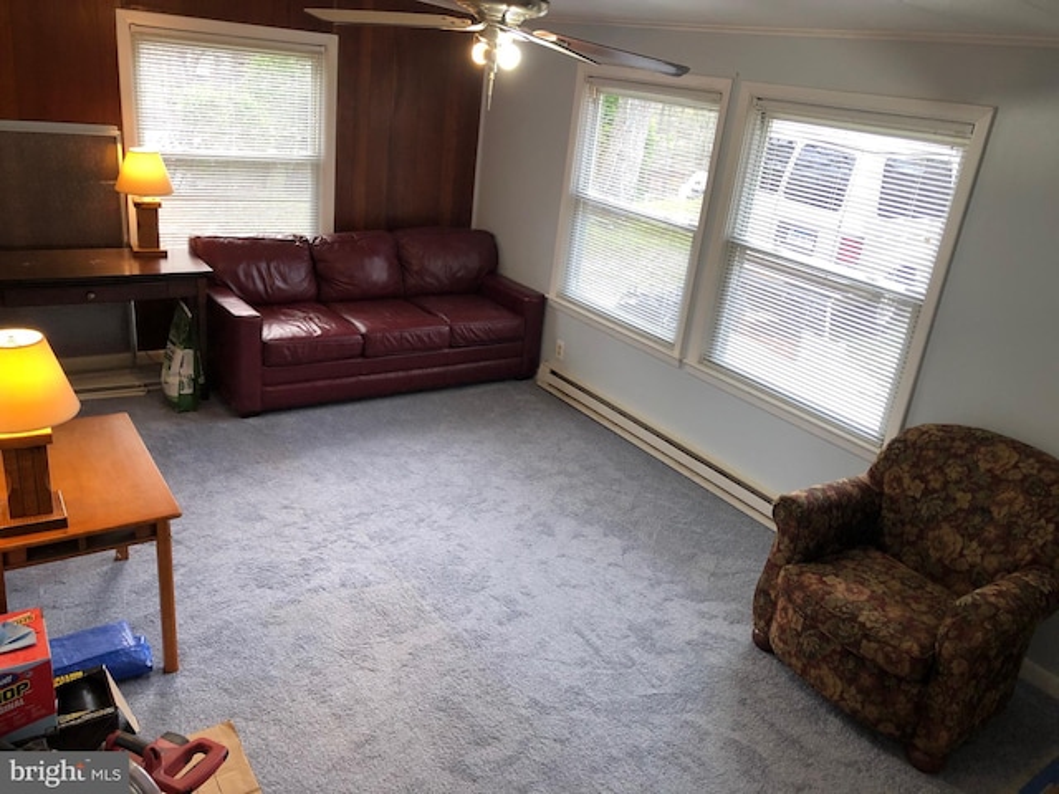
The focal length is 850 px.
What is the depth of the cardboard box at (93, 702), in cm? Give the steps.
Edges: (54, 730), (139, 730)
True size ≈ 21.5 cm
Size in the image = 139 - 54 = 85 px
Distance = focal length * true size / size in the image = 850 * 21.5 / 85 = 215.0 cm
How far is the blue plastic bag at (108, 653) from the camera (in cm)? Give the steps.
Edges: (52, 668), (151, 647)
True size ≈ 31.1 cm
Size in the image = sqrt((151 - 52)^2 + (668 - 647)^2) = 101 px
Distance = focal length * true size / size in the image = 850 * 31.1 / 101 = 261.7 cm
